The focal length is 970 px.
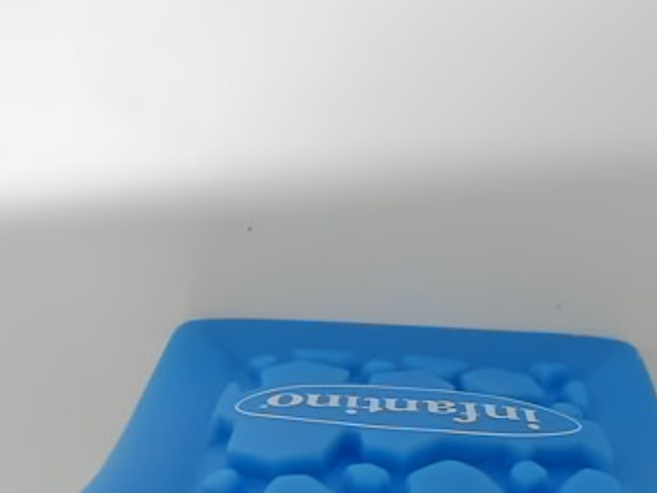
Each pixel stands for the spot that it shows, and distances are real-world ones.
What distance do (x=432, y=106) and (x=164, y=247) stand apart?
0.111ft

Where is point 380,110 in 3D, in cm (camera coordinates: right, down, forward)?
(0.6, -1.5, 10.6)

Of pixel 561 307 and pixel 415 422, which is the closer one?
pixel 415 422

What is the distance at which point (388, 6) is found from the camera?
103 mm

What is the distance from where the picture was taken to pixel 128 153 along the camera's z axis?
0.110 meters

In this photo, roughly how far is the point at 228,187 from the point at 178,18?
0.018 metres

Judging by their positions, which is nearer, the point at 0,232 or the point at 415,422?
the point at 415,422

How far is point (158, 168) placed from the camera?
0.360ft

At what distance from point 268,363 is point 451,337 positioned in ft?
0.072

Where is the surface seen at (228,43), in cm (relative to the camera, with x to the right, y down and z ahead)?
(-1.0, -2.1, 10.6)

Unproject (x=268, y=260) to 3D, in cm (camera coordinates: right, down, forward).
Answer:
(-0.7, 0.2, 11.1)

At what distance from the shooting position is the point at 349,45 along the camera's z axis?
0.344 feet

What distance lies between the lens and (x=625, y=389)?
9.9 cm

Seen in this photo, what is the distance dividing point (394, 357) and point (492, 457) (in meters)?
0.023

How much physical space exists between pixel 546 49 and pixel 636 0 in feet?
0.034

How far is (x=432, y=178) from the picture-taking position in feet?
0.352

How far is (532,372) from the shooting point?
101 millimetres

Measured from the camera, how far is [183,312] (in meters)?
0.114

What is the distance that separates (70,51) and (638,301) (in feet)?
0.222

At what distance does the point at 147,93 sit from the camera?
0.355ft
